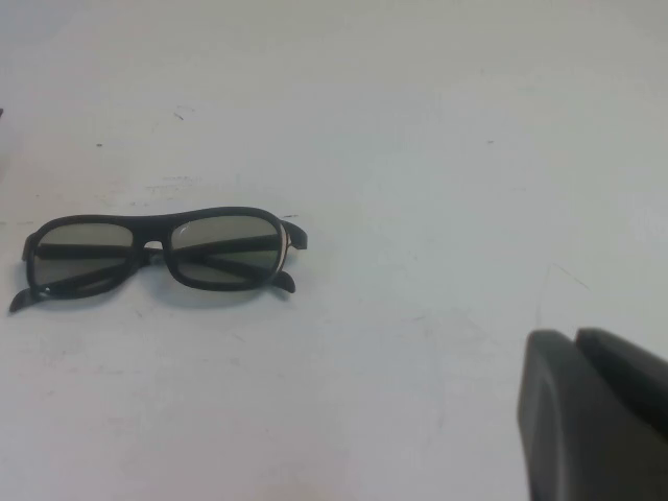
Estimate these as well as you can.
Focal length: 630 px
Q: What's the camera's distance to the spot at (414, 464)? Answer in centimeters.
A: 29.0 centimeters
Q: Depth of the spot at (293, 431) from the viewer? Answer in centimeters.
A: 30.6 centimeters
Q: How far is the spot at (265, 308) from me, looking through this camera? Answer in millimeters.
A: 363 millimeters
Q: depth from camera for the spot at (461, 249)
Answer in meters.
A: 0.389 meters
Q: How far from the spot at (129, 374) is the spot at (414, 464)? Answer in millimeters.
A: 154 millimeters
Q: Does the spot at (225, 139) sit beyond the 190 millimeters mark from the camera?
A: Yes
